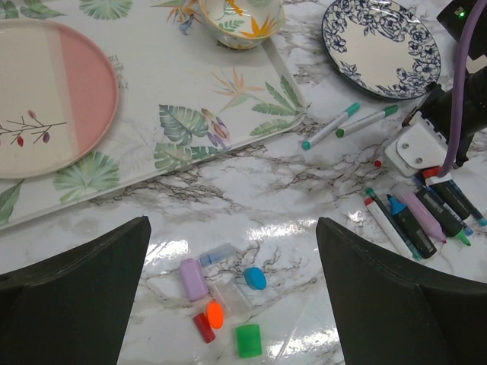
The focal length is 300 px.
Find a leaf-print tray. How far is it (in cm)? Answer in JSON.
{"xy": [200, 99], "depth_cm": 40.5}
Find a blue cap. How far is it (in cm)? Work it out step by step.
Location: (254, 277)
Edge pixels: (250, 268), (259, 289)
Size in the image = √((259 - 250)² + (289 - 268)²) = 23 px
True size ≈ 2.5 cm
Depth = focal length · true size / size in the image = 300 · 2.5 / 23 = 32.6 cm
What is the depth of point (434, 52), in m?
0.51
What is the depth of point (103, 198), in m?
0.35
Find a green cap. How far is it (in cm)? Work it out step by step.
Location: (249, 344)
Edge pixels: (236, 342), (260, 339)
Size in the image = √((260 - 236)² + (342 - 339)²) = 24 px
True size ≈ 2.6 cm
Depth = focal length · true size / size in the image = 300 · 2.6 / 24 = 32.5 cm
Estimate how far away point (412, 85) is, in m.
0.49
